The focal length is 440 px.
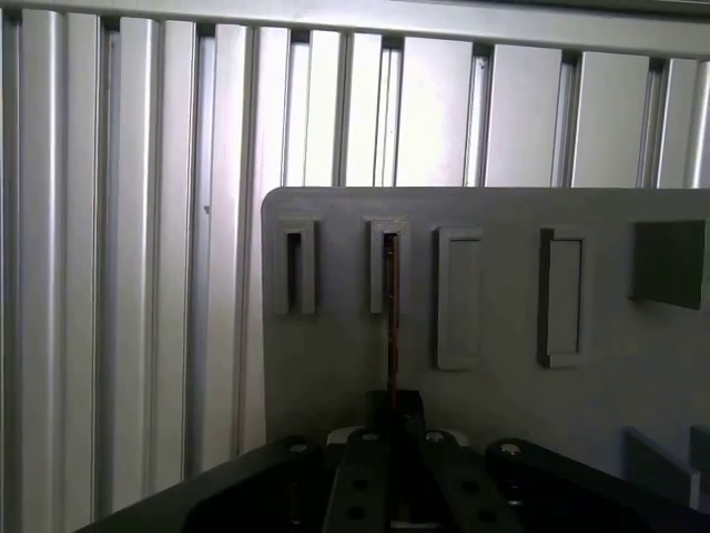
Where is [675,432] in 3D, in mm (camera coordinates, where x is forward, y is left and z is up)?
(196, -144, -73)

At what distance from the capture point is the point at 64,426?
19.3cm

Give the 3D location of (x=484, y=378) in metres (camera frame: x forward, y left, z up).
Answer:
(0.190, -0.056, -0.046)

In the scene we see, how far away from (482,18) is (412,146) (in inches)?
2.44

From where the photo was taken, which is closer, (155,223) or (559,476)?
(559,476)

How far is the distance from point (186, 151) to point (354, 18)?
9.1 cm

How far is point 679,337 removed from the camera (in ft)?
0.63

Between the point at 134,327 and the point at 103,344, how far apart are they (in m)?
0.02

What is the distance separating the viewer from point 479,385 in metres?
0.19

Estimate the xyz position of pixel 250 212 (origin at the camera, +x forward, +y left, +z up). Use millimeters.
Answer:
(189, 45, 25)

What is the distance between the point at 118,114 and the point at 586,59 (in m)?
0.20

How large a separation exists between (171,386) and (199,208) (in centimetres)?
8.0

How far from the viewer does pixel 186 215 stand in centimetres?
18.8

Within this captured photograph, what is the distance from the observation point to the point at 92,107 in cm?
18.3

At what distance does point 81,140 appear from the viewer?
0.18 metres

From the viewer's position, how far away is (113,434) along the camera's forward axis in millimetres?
194

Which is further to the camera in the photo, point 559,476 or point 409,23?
point 409,23

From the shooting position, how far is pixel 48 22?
180 millimetres

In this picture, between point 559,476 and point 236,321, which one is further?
point 236,321

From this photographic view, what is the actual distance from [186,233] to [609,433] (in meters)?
0.21

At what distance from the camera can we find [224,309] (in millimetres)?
191
